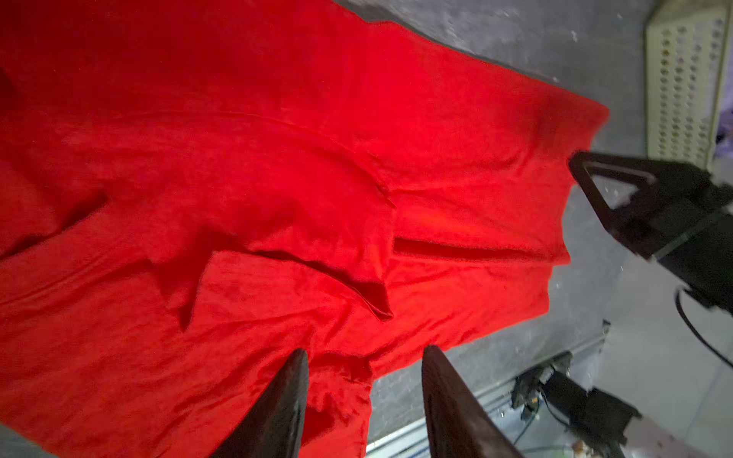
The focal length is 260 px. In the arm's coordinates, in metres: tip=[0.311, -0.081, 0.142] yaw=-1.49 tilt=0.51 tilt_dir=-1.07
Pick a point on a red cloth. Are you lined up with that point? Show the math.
Red cloth: pixel (271, 172)
Going straight down, the gripper lands at: (289, 249)
Error right in the image ~ -0.008 m
Error up in the image ~ 0.057 m
Image right, in the arm's axes = (cos(yaw), sin(yaw)) = (cos(-1.49), sin(-1.49)) = (0.081, -0.997)
Image up, in the arm's axes = (-sin(yaw), cos(yaw)) = (0.997, 0.081)
Move = error right * image right + error up * image up = -0.008 * (0.081, -0.997) + 0.057 * (0.997, 0.081) = (0.056, 0.013) m
New position = tip + move = (0.311, -0.081) + (0.056, 0.013) = (0.367, -0.068) m
Length of the move = sqrt(0.056**2 + 0.013**2) = 0.057 m
Lined up (within 0.02 m)? 0.057 >= 0.02, so no
